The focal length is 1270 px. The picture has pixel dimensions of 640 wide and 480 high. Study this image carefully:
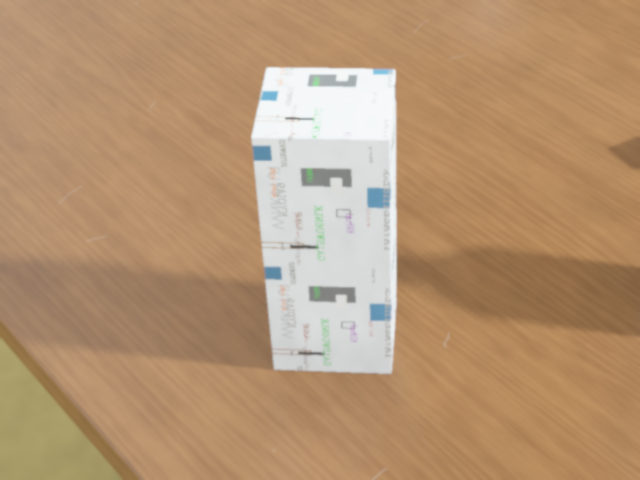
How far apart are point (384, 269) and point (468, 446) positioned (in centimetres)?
12.1

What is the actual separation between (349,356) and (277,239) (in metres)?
0.11

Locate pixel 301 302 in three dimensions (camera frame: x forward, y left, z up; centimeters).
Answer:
(78.7, 1.1, -3.9)

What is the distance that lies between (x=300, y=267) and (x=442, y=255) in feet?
0.56

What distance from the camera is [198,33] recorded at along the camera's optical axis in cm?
114.7

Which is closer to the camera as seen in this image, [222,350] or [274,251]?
[274,251]

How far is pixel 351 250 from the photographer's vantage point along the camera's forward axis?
75.5 centimetres

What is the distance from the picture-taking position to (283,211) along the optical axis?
2.426 feet

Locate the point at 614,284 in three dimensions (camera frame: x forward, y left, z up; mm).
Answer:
(878, -204, -31)

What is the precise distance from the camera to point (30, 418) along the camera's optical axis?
79.58 inches

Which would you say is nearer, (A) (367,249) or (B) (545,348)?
(A) (367,249)

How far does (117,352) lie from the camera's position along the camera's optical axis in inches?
33.42

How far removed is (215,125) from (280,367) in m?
0.28

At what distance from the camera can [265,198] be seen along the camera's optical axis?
2.409ft

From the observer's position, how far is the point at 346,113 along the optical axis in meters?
0.72

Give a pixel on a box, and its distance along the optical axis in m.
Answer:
[328, 216], 0.739 m

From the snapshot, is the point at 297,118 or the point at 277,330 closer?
the point at 297,118

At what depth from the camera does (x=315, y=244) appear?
0.75 m
